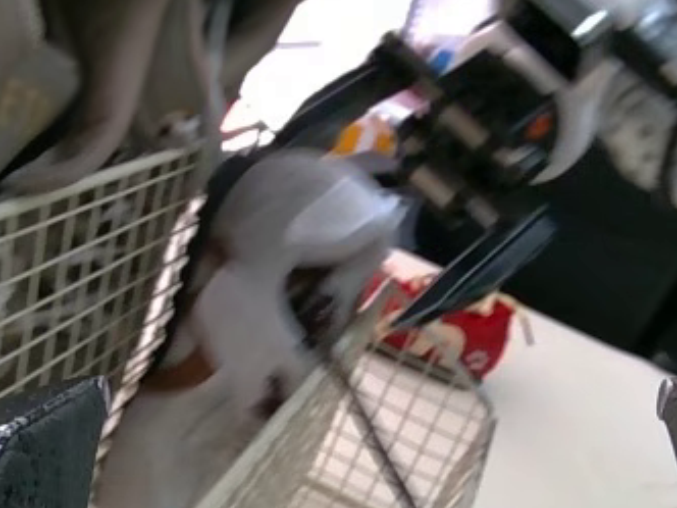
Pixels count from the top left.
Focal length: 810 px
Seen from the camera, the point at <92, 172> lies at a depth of 20.1 centimeters.
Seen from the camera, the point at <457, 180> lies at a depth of 30.9 centimeters.
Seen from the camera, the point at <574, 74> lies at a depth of 29.3 centimeters.
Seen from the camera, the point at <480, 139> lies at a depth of 30.3 centimeters.
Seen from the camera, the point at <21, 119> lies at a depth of 18.7 centimeters.
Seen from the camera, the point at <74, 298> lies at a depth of 25.1 centimeters.
